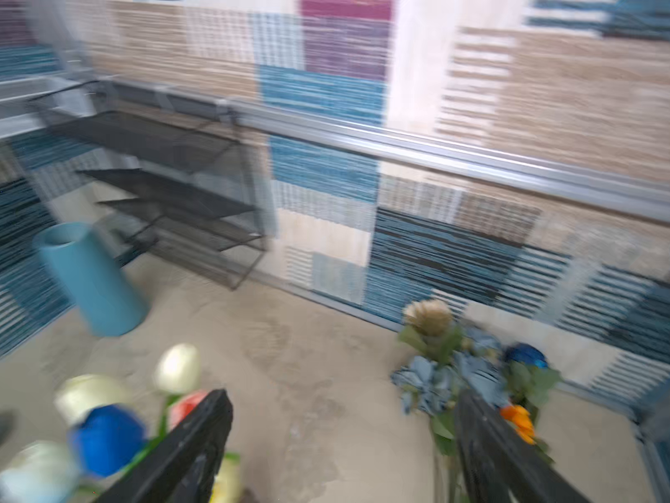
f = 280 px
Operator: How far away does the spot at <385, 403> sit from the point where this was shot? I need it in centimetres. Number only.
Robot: 50.6
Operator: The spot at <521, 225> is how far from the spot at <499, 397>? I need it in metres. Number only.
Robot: 0.241
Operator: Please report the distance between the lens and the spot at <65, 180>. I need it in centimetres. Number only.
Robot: 63.3
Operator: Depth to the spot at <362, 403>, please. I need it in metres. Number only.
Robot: 0.506
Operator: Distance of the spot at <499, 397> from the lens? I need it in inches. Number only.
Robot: 15.9
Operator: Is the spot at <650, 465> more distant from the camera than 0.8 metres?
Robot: no
